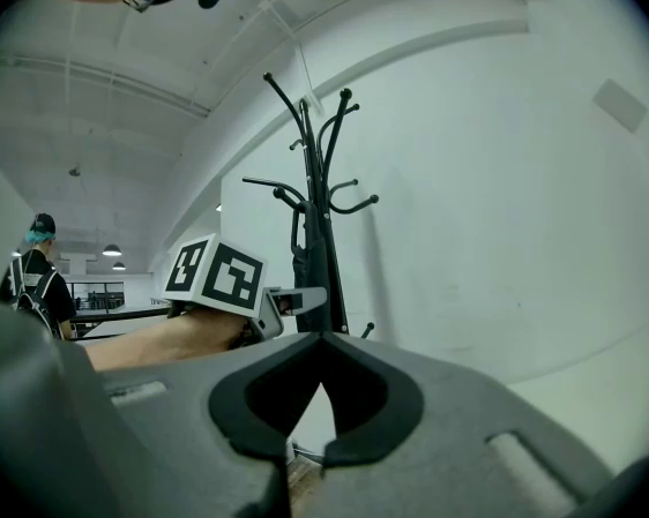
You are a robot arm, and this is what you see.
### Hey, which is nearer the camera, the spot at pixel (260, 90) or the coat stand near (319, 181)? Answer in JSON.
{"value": "coat stand near (319, 181)"}

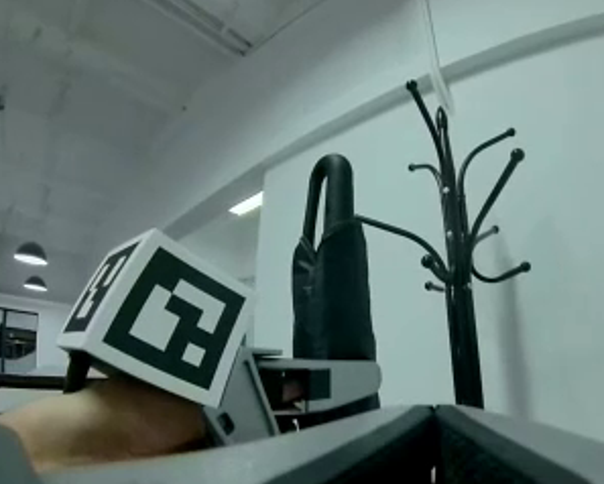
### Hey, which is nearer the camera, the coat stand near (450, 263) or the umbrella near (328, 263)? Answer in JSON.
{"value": "umbrella"}

